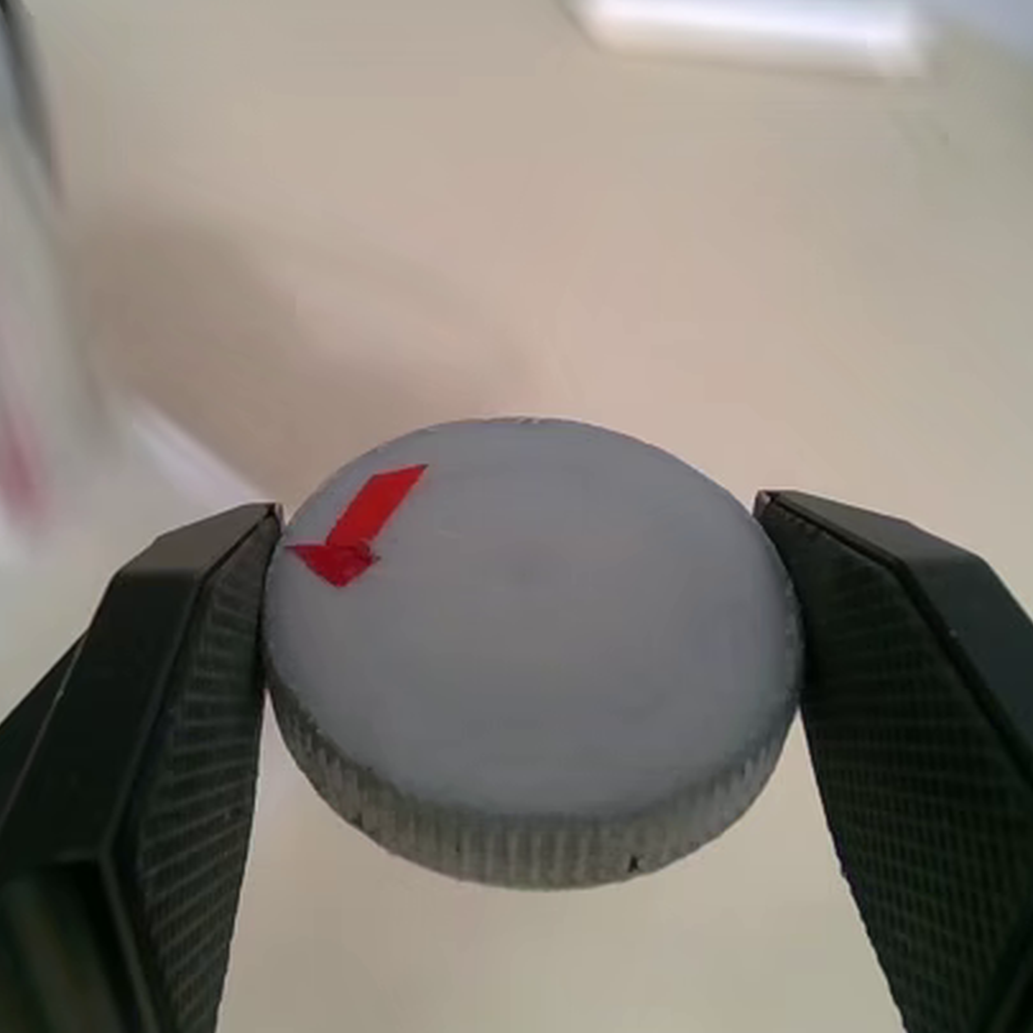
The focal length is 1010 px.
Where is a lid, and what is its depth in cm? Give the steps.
Pixel: (531, 641)
Opposite edges: (266, 654), (802, 654)
Size in the image = 802 - 266 = 536 px
Real size ≈ 4.6 cm
Distance from the camera = focal length × real size / size in the image = 1010 × 4.6 / 536 = 8.7 cm
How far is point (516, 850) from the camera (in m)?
0.074
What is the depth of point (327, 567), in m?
0.091
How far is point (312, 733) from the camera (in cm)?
8.0
